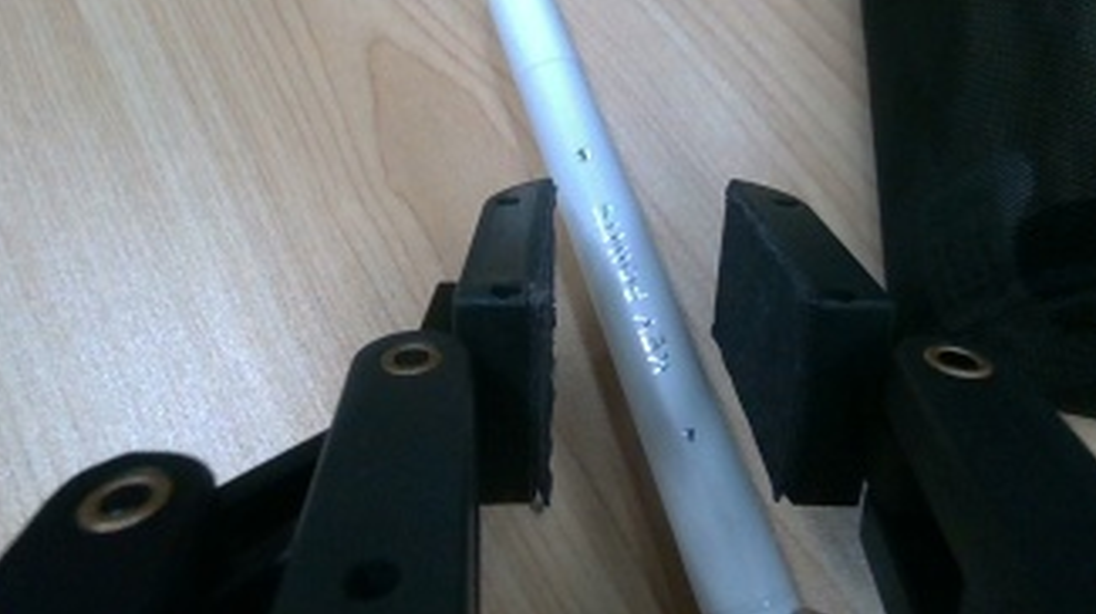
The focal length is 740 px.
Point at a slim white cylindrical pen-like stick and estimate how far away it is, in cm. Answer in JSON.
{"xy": [736, 571], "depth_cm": 9.8}
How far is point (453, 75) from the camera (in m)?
0.143
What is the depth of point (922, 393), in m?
0.065
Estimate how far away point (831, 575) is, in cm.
10.7
